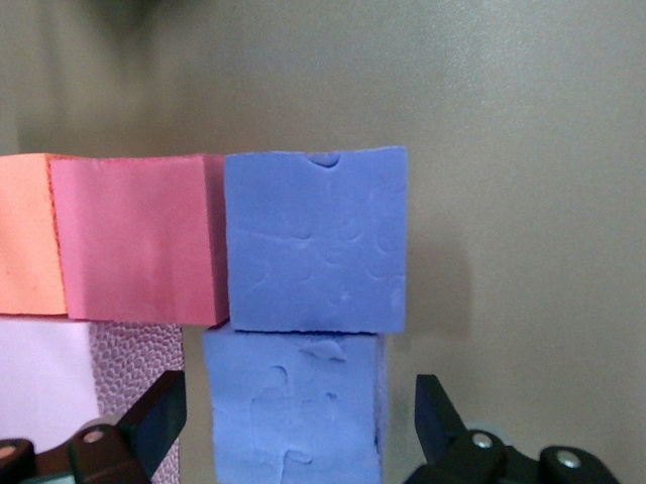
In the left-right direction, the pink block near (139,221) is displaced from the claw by 54 mm left.
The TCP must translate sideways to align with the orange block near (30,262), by 99 mm left.
